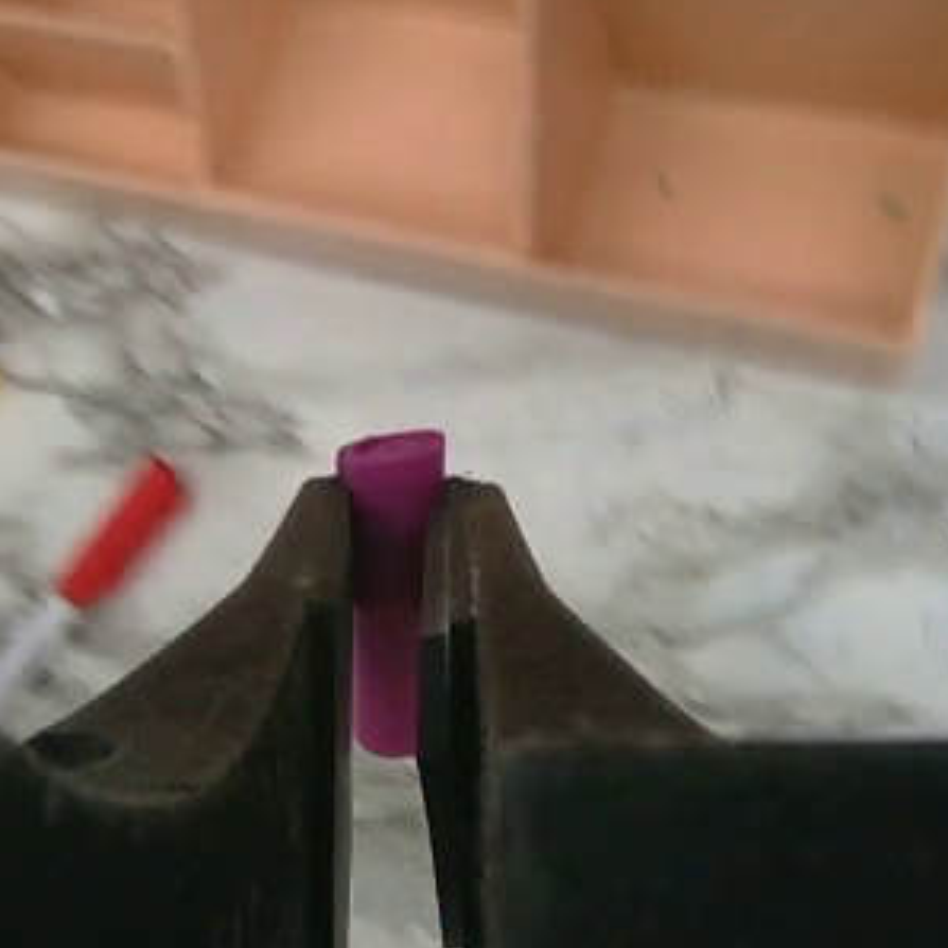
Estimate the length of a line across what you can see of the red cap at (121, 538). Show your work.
Actual span: about 4.1 cm
Edge pixels: (73, 602), (174, 471)
Apparent span = sqrt((174 - 73)^2 + (602 - 471)^2) = 165 px
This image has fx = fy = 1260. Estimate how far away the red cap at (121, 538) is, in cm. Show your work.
Depth = focal length * actual span / apparent span = 1260 * 4.1 / 165 = 31.3 cm
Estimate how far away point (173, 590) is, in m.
0.32
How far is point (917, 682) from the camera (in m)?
0.27
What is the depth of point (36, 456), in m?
0.34
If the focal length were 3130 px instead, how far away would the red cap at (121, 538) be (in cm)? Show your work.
Depth = focal length * actual span / apparent span = 3130 * 4.1 / 165 = 77.8 cm
